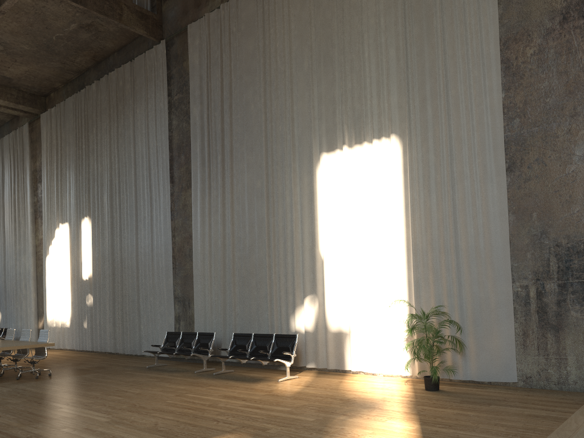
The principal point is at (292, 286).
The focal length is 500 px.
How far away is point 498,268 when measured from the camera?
7.93 m

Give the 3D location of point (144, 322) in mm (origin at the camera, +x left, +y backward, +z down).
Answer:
(4199, -14275, 1018)

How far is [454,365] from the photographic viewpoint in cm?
837

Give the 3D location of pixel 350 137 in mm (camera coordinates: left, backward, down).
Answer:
(-1139, -9769, -2916)

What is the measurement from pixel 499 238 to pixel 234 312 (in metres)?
6.19

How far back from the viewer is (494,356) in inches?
314

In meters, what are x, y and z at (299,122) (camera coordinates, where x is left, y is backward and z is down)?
(-0.16, -10.51, -3.44)

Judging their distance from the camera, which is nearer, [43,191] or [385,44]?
[385,44]

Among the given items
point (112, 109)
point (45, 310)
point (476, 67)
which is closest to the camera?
point (476, 67)

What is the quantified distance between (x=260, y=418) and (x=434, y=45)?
6839 mm

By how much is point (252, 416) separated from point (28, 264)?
1611 cm

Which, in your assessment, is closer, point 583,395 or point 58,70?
point 583,395

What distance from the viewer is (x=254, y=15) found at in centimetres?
1140

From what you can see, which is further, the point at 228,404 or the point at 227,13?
the point at 227,13

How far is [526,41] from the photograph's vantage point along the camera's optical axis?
25.6 feet

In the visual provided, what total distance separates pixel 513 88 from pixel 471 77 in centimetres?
69

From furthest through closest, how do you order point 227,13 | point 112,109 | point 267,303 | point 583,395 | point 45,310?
point 45,310, point 112,109, point 227,13, point 267,303, point 583,395

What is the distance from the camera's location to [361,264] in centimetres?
956

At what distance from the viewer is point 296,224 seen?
34.8 ft

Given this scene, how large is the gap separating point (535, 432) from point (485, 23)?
21.1 feet

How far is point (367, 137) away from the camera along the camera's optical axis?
31.1 feet

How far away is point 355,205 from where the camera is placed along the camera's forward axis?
968 centimetres

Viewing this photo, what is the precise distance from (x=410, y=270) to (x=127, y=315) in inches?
361
